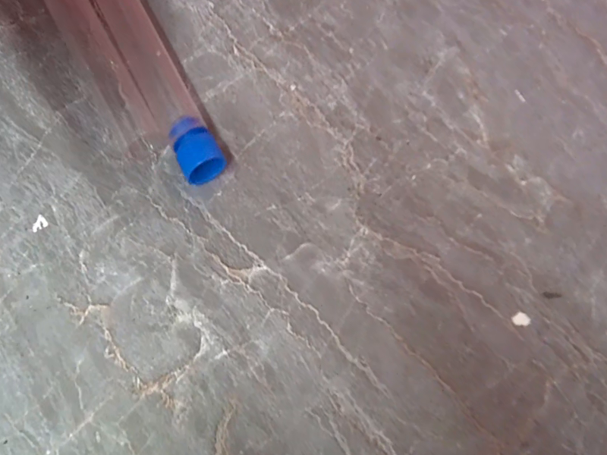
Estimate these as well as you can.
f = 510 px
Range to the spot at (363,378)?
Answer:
7.1 inches
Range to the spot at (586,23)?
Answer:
11.3 inches
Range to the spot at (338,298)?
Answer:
7.4 inches
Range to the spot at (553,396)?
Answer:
8.0 inches
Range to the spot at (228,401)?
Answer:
6.4 inches
